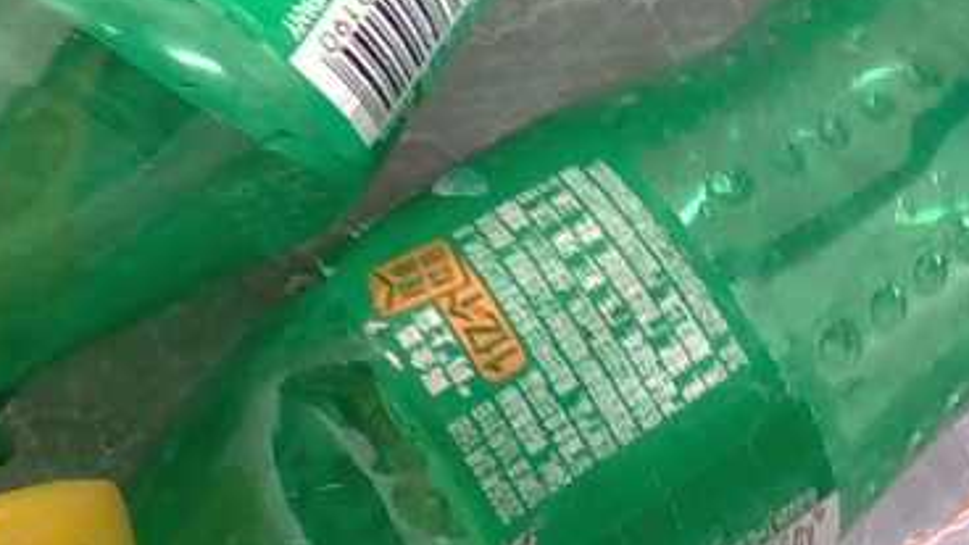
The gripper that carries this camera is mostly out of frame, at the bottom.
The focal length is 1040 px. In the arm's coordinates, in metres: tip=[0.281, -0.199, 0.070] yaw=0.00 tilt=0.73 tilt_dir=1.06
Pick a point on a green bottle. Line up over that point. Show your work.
Green bottle: at (580, 401)
Spot straight below the gripper: (600, 535)
Gap right in the image ≈ -0.004 m
Gap up in the image ≈ 0.012 m
Image right, in the arm's axes = (cos(yaw), sin(yaw)) = (cos(0.00), sin(0.00)) = (1.000, 0.000)
Image up, in the arm's axes = (-sin(yaw), cos(yaw)) = (0.000, 1.000)
Move = gap right * image right + gap up * image up = -0.004 * (1.000, 0.000) + 0.012 * (0.000, 1.000) = (-0.004, 0.012) m
New position = tip + move = (0.281, -0.199) + (-0.004, 0.012) = (0.277, -0.187) m
Distance to move = sqrt((-0.004)^2 + 0.012^2) = 0.013 m
Lined up already (within 0.02 m)? 0.013 < 0.02, so yes
